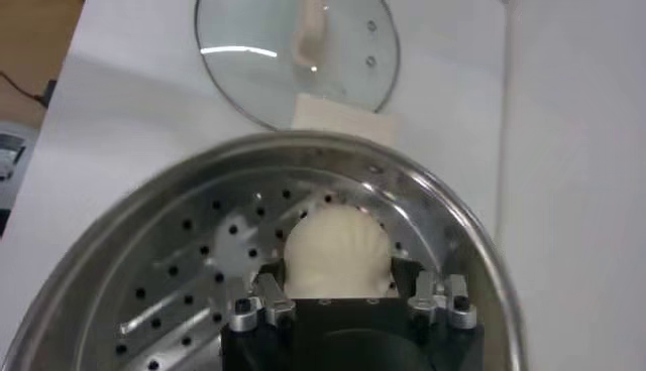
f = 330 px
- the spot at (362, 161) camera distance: 0.23 m
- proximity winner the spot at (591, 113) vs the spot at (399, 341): The spot at (399, 341)
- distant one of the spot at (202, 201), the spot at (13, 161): The spot at (13, 161)
